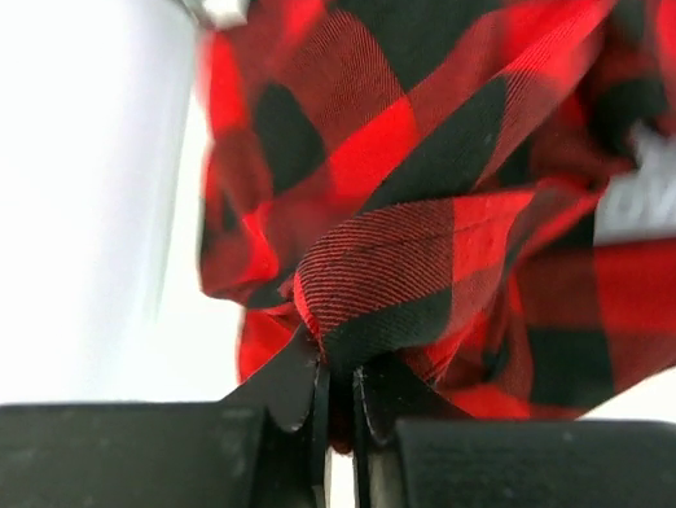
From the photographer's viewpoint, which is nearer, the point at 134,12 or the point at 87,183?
the point at 87,183

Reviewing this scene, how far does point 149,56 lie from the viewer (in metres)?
0.45

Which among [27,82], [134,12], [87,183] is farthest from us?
[134,12]

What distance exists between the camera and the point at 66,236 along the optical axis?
1.253 feet

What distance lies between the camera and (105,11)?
1.342 feet

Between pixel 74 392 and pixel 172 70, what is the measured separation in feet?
0.96

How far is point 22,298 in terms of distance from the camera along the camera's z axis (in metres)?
0.35

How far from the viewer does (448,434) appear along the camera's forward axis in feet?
0.11

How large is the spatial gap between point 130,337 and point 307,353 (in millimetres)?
366

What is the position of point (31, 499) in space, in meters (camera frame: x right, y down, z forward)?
(-0.019, 0.015, 0.031)

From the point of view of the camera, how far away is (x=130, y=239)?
430 mm

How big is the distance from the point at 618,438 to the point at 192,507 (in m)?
0.03

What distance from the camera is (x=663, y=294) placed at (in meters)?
0.22

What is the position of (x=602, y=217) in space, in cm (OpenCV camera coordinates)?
(12.3, -1.7, 23.5)

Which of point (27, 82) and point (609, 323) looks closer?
point (609, 323)

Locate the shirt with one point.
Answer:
(434,198)

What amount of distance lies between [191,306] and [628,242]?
0.955 feet

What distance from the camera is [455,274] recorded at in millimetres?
114
